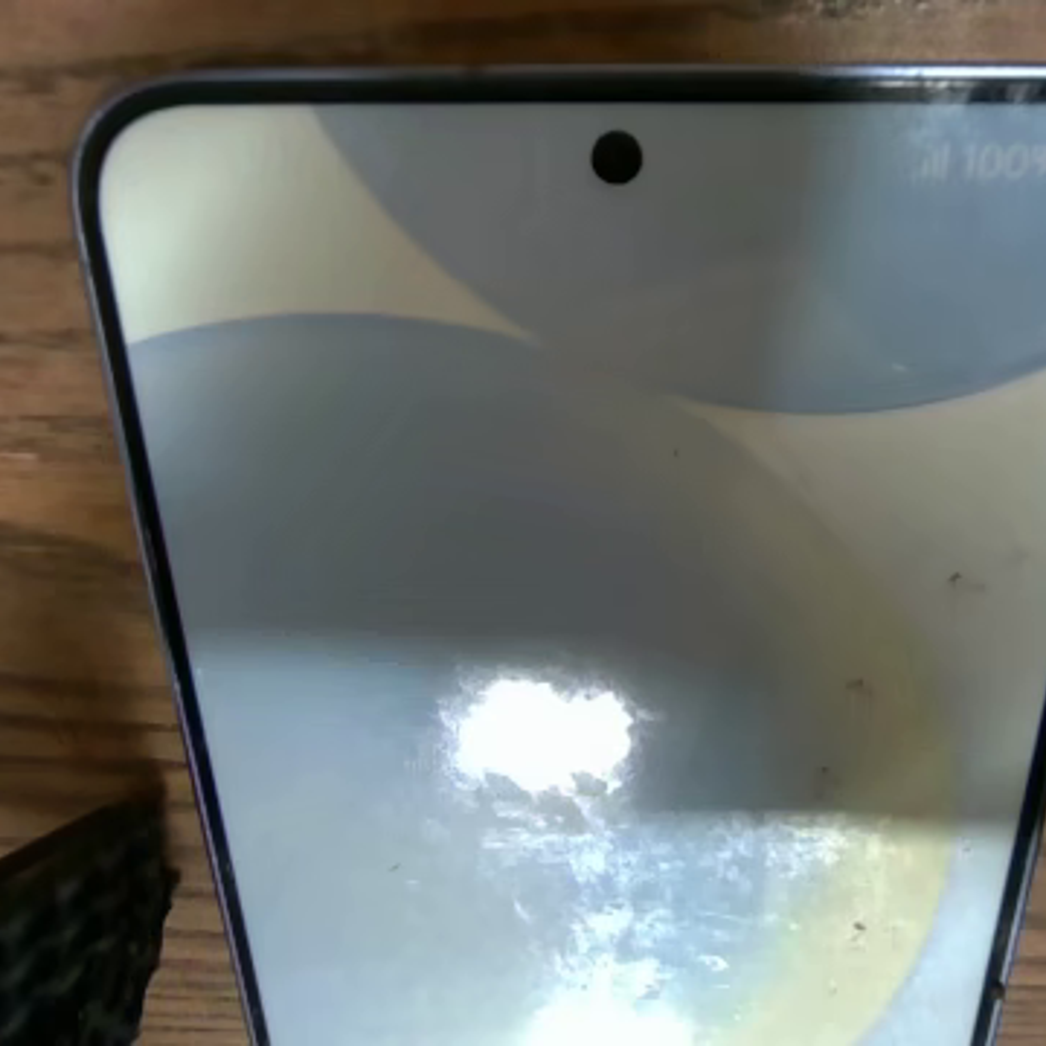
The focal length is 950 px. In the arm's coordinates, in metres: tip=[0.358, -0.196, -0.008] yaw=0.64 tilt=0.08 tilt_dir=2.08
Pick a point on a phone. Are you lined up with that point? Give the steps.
Phone: at (623, 361)
Going straight down, the gripper lands at: (606, 859)
Error right in the picture ≈ 0.002 m
Error up in the picture ≈ 0.052 m
Picture right, in the arm's axes = (cos(yaw), sin(yaw)) = (cos(0.64), sin(0.64)) = (0.802, 0.597)
Picture up, in the arm's axes = (-sin(yaw), cos(yaw)) = (-0.597, 0.802)
Move = error right * picture right + error up * picture up = 0.002 * (0.802, 0.597) + 0.052 * (-0.597, 0.802) = (-0.029, 0.043) m
Goal = tip + move = (0.358, -0.196) + (-0.029, 0.043) = (0.329, -0.153) m
Length of the move = sqrt((-0.029)^2 + 0.043^2) = 0.052 m
Lined up (within 0.02 m)? 0.052 >= 0.02, so no
